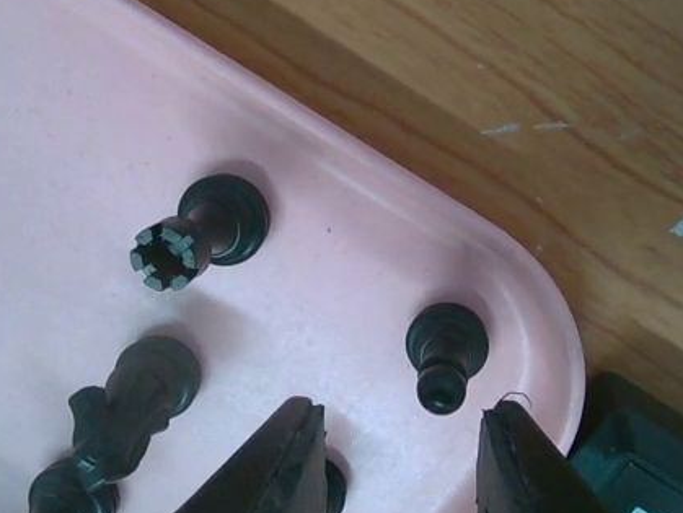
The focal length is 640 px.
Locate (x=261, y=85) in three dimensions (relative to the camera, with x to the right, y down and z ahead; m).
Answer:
(-0.013, -0.029, 0.107)

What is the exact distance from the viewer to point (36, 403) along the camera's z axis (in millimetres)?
152

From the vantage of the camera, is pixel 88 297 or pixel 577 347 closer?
pixel 577 347

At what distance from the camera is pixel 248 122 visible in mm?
120

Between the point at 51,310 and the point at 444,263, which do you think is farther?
the point at 51,310

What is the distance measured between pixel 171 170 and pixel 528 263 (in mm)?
70

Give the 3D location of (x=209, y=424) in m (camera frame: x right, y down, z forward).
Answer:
(-0.028, 0.036, 0.143)

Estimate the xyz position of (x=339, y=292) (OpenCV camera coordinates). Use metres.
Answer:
(0.000, 0.007, 0.127)

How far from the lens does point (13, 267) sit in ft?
0.47

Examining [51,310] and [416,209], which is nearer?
[416,209]

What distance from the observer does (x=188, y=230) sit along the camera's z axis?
103 mm

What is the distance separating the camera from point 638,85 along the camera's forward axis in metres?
0.10

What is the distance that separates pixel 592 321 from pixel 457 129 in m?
0.04

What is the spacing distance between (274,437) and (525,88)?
0.237ft

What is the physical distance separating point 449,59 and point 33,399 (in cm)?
11.8

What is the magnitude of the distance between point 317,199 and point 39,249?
0.06 metres

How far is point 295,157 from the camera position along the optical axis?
120 millimetres

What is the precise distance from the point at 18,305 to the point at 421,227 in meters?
0.09

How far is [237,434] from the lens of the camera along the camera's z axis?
0.14 m

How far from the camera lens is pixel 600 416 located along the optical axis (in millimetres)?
112

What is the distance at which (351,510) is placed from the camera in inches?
5.59
